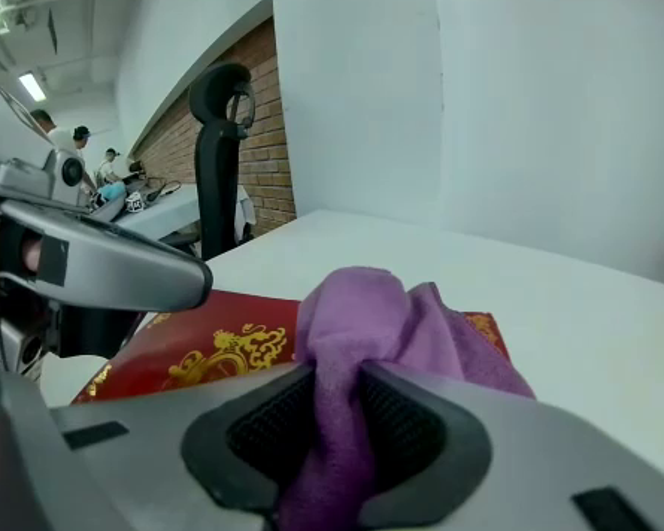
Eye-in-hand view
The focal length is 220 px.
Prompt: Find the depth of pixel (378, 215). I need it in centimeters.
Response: about 46.8 centimetres

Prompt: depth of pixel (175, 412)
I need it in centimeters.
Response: about 5.5 centimetres

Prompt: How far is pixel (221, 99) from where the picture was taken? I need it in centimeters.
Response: about 44.7 centimetres

